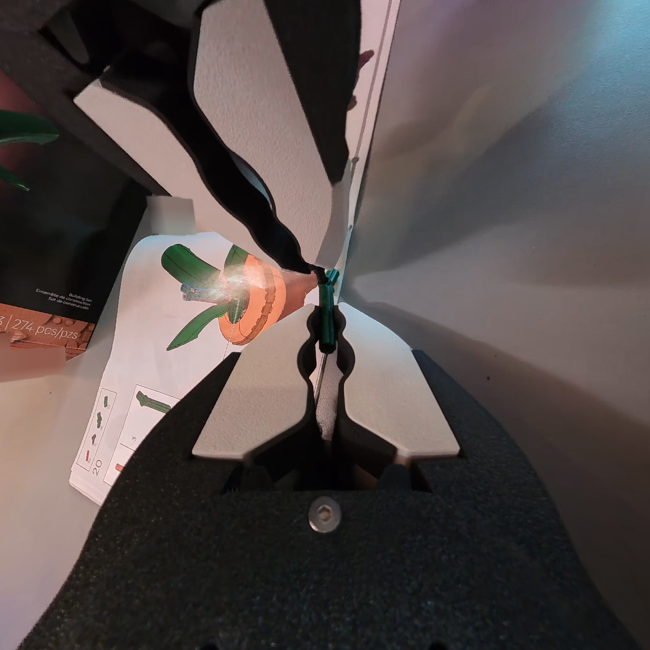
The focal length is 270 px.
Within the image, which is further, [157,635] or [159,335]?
[159,335]

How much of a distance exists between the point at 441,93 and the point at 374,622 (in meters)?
0.222

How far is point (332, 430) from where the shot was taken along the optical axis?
13.3 centimetres

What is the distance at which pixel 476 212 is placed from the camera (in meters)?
0.133

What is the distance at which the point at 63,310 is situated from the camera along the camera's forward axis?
21.4 cm

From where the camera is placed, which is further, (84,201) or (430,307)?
(84,201)

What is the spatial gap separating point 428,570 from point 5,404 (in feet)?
1.284

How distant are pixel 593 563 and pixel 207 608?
121mm

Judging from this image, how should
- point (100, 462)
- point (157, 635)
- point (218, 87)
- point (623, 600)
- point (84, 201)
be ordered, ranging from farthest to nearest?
point (84, 201) → point (100, 462) → point (623, 600) → point (218, 87) → point (157, 635)

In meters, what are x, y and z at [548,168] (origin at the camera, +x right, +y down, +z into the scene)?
(0.102, -0.072, 0.125)

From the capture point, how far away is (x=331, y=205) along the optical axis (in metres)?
0.085

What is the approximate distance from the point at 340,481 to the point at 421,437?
7.6 centimetres

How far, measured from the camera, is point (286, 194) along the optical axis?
86mm

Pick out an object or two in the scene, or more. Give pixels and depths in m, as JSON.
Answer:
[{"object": "pale table", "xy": [527, 316], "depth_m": 0.114}]

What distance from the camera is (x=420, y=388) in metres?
0.080

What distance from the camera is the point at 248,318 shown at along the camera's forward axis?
0.171 meters

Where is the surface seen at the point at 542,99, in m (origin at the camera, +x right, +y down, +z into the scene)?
(0.107, -0.111, 0.134)

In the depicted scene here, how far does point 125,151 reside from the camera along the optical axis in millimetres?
85
